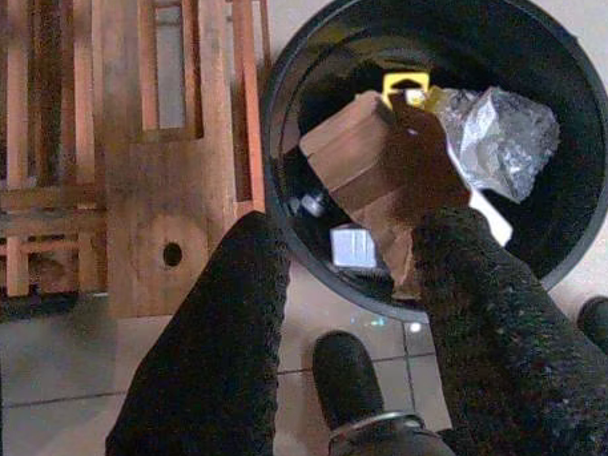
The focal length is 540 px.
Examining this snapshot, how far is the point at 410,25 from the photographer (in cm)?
47.0

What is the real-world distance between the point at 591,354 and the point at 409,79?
50.4 centimetres

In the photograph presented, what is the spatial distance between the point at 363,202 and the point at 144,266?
315 millimetres

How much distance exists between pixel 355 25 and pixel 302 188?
0.556ft

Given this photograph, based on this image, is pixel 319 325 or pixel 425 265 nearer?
pixel 425 265

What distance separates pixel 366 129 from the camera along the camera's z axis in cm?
53.3

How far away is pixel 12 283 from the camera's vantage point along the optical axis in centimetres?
42.4

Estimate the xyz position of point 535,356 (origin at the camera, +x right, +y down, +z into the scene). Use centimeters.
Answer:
(2.7, 1.5, 6.3)

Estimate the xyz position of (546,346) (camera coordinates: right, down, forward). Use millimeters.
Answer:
(29, 14, 64)

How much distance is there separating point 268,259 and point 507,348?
39 mm

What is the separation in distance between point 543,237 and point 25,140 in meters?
0.40

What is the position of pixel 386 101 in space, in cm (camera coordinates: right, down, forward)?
(8.3, -12.7, 53.6)

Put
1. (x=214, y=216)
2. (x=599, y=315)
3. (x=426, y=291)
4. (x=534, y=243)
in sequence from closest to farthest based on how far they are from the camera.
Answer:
(x=426, y=291) → (x=214, y=216) → (x=534, y=243) → (x=599, y=315)

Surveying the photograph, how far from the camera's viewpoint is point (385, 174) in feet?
1.67

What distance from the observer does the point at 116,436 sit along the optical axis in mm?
63

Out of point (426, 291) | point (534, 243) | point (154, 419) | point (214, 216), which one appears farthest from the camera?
point (534, 243)

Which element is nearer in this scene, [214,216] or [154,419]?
[154,419]

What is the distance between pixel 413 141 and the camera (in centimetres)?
50.3

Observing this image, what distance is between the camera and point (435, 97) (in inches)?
20.03

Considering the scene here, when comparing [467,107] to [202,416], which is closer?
[202,416]

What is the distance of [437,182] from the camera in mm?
460

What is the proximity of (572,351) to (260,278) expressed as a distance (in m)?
0.04

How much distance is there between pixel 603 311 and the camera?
0.61 m
